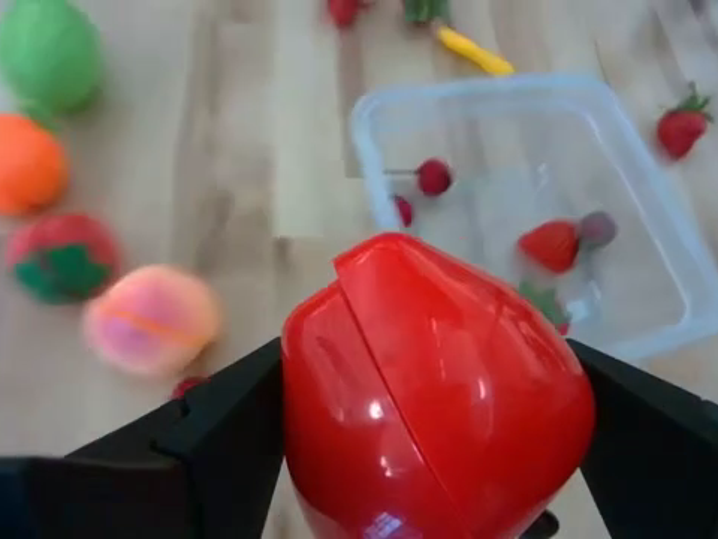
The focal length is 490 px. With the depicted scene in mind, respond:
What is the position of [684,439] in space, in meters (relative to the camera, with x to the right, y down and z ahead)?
(0.044, 0.023, 0.063)

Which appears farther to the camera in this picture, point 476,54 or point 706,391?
point 476,54

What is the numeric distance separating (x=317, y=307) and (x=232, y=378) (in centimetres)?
2.0

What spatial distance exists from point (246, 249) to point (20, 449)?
14.2cm

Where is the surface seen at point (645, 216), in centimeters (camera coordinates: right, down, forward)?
(16.7, -3.1, 27.4)

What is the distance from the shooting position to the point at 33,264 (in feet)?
0.727

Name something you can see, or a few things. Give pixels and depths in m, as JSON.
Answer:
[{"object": "glossy red toy fruit", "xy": [437, 391], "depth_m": 0.077}]

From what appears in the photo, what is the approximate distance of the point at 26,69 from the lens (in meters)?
0.263

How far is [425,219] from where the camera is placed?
0.308 m

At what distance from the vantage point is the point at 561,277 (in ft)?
1.009

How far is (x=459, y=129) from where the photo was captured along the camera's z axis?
346mm

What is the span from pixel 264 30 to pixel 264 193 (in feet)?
0.452

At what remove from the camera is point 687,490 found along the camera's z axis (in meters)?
0.063

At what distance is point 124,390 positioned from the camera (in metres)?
0.241

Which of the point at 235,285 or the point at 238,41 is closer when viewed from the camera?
the point at 235,285

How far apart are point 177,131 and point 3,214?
0.343ft

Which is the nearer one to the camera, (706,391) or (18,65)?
(18,65)

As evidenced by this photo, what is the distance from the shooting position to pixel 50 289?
0.227 metres
